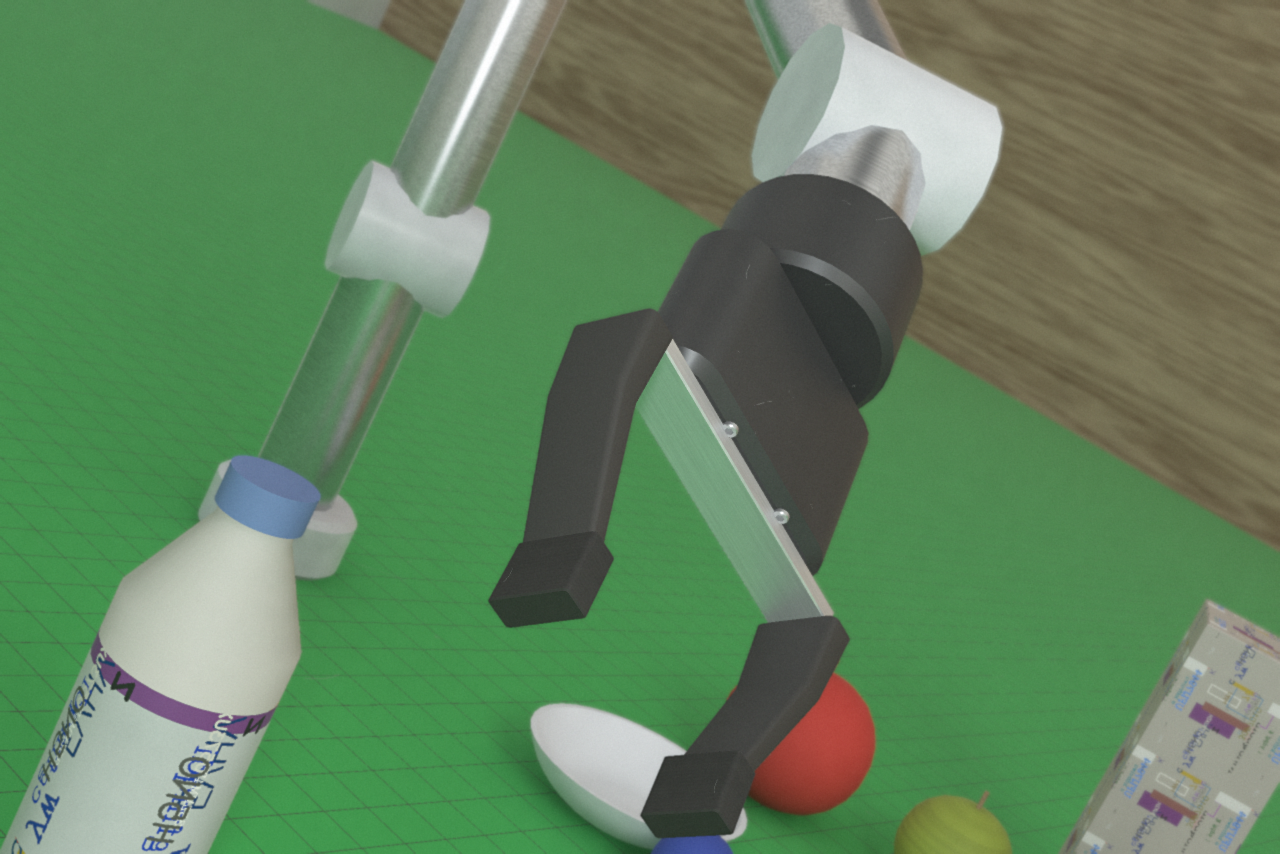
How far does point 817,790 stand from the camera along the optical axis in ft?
3.213

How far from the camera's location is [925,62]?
12.215 feet

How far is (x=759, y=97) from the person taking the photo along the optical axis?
394.2cm

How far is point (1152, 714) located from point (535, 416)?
0.755 meters

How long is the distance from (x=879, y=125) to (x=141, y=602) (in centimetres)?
28.8

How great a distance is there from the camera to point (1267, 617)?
247.0cm

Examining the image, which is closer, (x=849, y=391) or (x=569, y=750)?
(x=849, y=391)

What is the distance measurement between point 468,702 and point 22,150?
0.893 metres

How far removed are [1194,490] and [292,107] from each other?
169.8 centimetres

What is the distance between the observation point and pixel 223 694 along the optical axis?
58.0 cm

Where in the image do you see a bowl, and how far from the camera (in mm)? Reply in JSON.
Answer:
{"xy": [604, 767], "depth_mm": 942}

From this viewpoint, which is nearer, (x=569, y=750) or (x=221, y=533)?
(x=221, y=533)

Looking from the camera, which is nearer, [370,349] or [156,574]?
[156,574]

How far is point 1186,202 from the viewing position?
3386 mm

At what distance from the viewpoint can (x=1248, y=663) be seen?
0.921 m

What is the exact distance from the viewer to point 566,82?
13.936 feet

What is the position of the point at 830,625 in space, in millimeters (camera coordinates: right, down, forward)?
(57, 59, 564)

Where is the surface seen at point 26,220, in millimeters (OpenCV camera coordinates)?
(-460, -155, 1422)
